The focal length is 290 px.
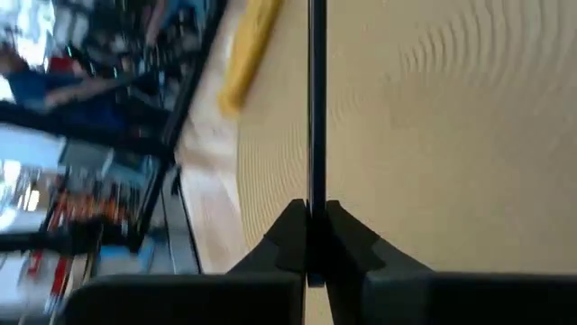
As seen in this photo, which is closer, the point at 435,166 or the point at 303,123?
the point at 435,166

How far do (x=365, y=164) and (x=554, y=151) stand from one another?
87 millimetres

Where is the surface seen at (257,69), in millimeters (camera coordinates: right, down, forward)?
(-33, -107, 336)

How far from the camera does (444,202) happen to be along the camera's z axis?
13.3 cm

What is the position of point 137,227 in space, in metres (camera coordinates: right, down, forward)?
(-0.303, 0.132, 0.596)

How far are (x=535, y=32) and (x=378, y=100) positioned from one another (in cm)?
7.6

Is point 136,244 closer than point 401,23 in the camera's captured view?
No

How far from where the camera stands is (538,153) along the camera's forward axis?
0.354ft

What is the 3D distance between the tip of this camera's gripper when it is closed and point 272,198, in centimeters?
13.9

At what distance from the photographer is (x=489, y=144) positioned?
123mm

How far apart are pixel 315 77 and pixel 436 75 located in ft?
0.313

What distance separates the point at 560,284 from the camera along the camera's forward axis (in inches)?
1.35

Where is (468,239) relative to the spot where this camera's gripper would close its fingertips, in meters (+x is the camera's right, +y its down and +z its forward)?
(0.065, 0.013, 0.011)

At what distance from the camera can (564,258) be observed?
95mm

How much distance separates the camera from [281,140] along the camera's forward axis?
0.255 meters

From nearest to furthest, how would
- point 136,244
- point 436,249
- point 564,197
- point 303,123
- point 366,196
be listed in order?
point 564,197 < point 436,249 < point 366,196 < point 303,123 < point 136,244

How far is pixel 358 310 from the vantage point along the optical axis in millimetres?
61

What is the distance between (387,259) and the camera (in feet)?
0.202

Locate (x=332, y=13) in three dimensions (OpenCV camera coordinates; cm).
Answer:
(3.8, -12.2, 23.8)

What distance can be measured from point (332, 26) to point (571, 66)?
163mm

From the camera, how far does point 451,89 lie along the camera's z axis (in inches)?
5.65

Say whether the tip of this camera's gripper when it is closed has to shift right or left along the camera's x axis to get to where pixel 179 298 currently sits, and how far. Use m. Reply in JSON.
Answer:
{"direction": "left", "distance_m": 0.023}

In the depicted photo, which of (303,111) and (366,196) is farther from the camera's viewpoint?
(303,111)

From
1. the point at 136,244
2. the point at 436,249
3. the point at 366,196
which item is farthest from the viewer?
the point at 136,244

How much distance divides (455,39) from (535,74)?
42mm

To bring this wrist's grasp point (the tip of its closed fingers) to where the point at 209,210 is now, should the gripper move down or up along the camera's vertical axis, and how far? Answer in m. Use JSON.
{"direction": "down", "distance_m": 0.038}

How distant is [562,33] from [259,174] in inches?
8.59
